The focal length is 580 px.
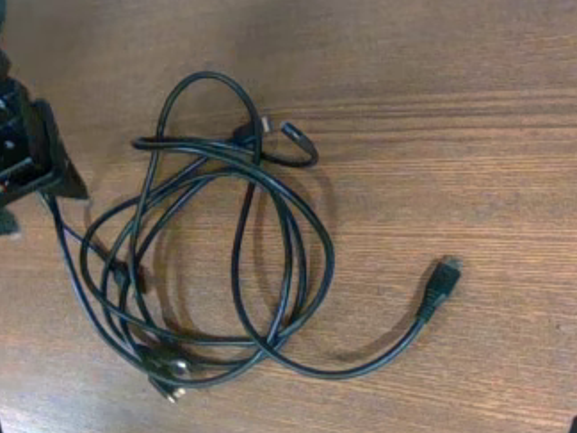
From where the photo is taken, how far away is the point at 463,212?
1.239 ft

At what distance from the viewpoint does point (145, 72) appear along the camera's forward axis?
1.802 ft

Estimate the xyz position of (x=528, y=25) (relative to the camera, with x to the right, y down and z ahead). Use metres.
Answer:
(0.165, -0.131, 0.399)

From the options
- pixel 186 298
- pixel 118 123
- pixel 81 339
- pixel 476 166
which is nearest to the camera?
pixel 476 166

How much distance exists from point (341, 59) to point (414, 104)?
7.6 centimetres

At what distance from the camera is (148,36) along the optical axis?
563 mm

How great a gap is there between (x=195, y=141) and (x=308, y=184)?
4.35 inches

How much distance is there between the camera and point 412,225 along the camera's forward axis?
1.279 ft

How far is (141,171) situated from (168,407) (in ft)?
0.67

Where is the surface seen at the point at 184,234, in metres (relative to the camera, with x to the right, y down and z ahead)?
(-0.084, 0.015, 0.470)

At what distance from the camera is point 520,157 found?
37.3 centimetres

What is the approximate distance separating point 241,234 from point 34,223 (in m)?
0.23

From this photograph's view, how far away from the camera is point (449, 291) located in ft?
1.19

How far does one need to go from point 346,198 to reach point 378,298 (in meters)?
0.08

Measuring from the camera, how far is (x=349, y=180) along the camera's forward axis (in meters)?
0.42

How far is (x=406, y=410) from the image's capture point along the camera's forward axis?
354mm

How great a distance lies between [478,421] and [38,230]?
16.50 inches

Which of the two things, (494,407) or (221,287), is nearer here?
(494,407)

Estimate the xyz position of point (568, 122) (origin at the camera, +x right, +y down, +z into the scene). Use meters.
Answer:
(0.178, -0.060, 0.367)

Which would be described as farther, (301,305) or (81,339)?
(81,339)

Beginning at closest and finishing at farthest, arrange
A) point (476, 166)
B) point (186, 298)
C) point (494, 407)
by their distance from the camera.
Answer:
point (494, 407) < point (476, 166) < point (186, 298)

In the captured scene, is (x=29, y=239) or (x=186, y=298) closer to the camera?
(x=186, y=298)

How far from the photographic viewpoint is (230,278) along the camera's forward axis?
0.44m
